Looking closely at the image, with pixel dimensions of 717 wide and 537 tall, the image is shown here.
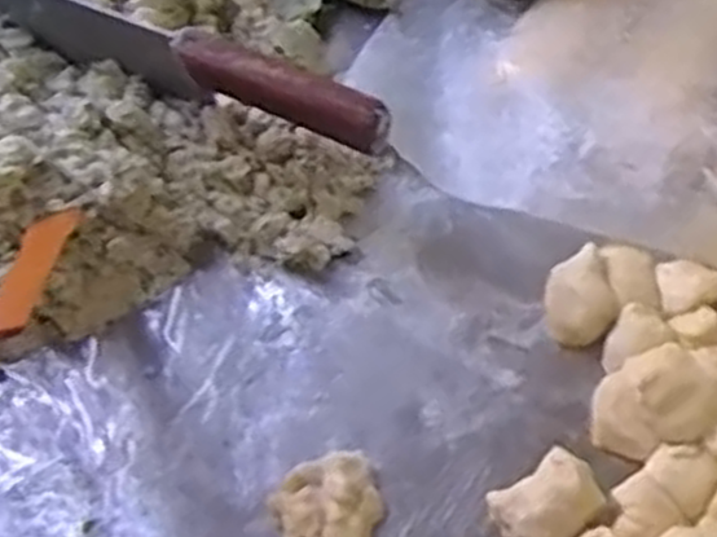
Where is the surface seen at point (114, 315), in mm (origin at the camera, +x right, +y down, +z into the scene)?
(-129, 23, 570)

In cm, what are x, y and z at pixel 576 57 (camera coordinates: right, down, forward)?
(12.6, -12.2, 56.2)

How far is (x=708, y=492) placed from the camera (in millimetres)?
459

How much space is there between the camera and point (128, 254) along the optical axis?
0.57 m

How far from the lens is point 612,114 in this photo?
538 millimetres

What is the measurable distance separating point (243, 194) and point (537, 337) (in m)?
0.18

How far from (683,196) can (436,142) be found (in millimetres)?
161

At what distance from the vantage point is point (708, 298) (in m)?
0.50

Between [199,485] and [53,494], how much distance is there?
2.74 inches

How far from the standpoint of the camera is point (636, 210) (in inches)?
20.24

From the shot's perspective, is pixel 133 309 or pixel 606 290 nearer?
pixel 606 290

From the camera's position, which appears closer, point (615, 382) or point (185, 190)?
point (615, 382)

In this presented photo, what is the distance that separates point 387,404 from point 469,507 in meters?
0.07

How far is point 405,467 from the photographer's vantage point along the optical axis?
0.52 m

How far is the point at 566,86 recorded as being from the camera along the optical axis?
55.9 cm

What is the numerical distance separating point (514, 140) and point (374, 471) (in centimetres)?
19.2

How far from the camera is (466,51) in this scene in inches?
23.89

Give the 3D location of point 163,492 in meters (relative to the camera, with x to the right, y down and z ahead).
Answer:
(-0.093, 0.107, 0.524)

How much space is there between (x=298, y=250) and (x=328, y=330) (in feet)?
0.15

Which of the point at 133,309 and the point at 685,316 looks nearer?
the point at 685,316

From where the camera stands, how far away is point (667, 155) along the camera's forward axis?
1.664 feet
